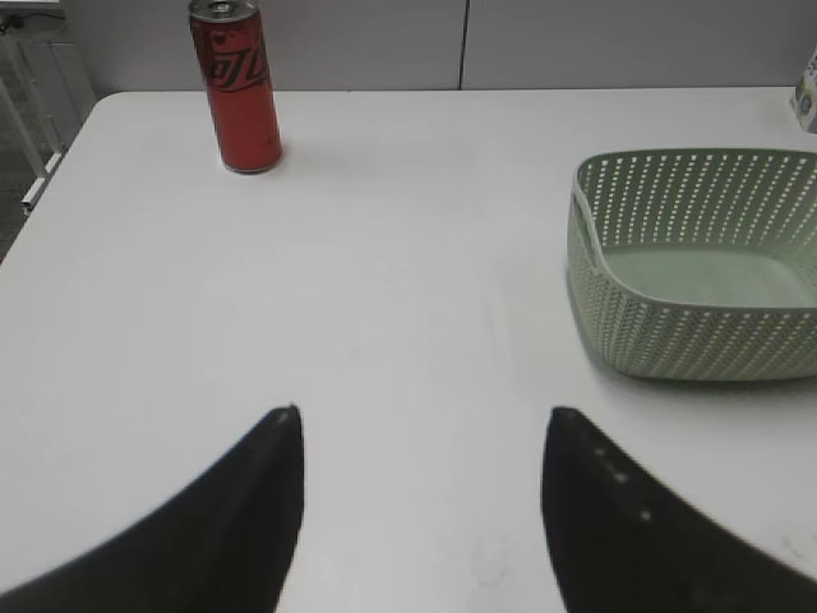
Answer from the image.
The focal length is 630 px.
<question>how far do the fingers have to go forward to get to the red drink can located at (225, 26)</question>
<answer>407 mm.</answer>
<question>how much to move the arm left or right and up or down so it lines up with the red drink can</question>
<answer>141 mm left, 87 mm up.</answer>
